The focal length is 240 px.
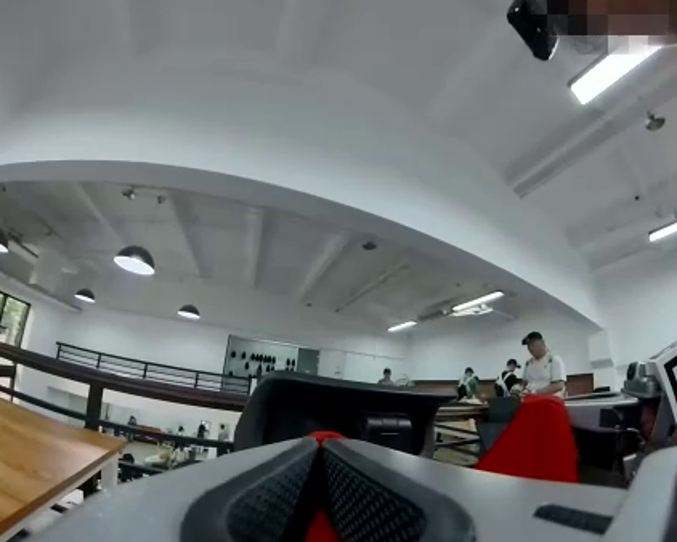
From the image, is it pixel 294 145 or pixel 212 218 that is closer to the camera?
pixel 294 145

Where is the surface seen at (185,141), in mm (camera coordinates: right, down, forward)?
(-976, -900, 1386)

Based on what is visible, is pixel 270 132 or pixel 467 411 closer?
pixel 467 411

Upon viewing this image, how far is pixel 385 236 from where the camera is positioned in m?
1.870

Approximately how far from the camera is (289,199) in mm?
1575

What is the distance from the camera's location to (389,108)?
244.5 centimetres

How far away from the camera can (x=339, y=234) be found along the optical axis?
458.8cm

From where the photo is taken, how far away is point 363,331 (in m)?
7.150

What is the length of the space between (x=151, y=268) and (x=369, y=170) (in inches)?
108.69

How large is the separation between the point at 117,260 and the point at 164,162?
2.089m

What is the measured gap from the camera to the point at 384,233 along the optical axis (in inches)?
72.49

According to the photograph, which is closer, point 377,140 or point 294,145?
point 294,145

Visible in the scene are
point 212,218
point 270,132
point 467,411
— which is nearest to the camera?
point 467,411

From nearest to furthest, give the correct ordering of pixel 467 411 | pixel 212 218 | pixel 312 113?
pixel 467 411, pixel 312 113, pixel 212 218

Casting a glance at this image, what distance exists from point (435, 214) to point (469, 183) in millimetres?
928

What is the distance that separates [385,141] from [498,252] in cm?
145.4

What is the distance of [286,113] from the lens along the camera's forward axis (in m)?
1.859

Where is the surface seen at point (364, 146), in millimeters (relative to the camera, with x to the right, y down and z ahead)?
(230, -1056, 2015)

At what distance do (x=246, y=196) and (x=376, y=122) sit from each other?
1.521 metres

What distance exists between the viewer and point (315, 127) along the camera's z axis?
1.893m

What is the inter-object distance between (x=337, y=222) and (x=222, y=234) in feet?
12.660

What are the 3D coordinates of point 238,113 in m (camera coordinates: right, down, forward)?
(-0.731, -1.248, 1.677)

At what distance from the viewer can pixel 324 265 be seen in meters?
5.405
